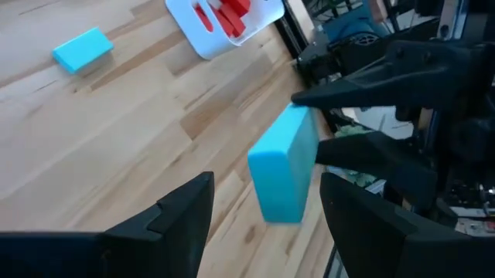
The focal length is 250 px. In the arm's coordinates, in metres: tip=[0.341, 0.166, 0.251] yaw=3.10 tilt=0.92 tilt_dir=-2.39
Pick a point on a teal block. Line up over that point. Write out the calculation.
Teal block: pixel (88, 46)
Where the gripper would land: (272, 184)
Offset right in the picture ≈ -0.048 m
Offset up in the picture ≈ 0.177 m
Picture right, in the arm's axes = (cos(yaw), sin(yaw)) = (cos(3.10), sin(3.10)) = (-0.999, 0.042)
Picture up, in the arm's axes = (-sin(yaw), cos(yaw)) = (-0.042, -0.999)
Move = offset right × picture right + offset up × picture up = -0.048 × (-0.999, 0.042) + 0.177 × (-0.042, -0.999) = (0.041, -0.179) m
Target = tip + move = (0.341, 0.166) + (0.041, -0.179) = (0.382, -0.013) m
Distance to move = √(0.041² + (-0.179)²) = 0.184 m
Lined up before moving (within 0.02 m)? 0.184 ≥ 0.02, so no
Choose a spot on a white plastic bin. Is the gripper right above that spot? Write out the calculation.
White plastic bin: pixel (212, 43)
Where the gripper would land: (272, 184)
Offset right in the picture ≈ 0.108 m, after correcting for the viewing angle (in raw pixels, the point is left of the landing spot)
Offset up in the picture ≈ 0.242 m
Picture right, in the arm's axes = (cos(yaw), sin(yaw)) = (cos(3.10), sin(3.10)) = (-0.999, 0.042)
Picture up, in the arm's axes = (-sin(yaw), cos(yaw)) = (-0.042, -0.999)
Move = offset right × picture right + offset up × picture up = 0.108 × (-0.999, 0.042) + 0.242 × (-0.042, -0.999) = (-0.118, -0.237) m
Target = tip + move = (0.341, 0.166) + (-0.118, -0.237) = (0.223, -0.071) m
Distance to move = √((-0.118)² + (-0.237)²) = 0.265 m
Lined up (within 0.02 m)? 0.265 ≥ 0.02, so no
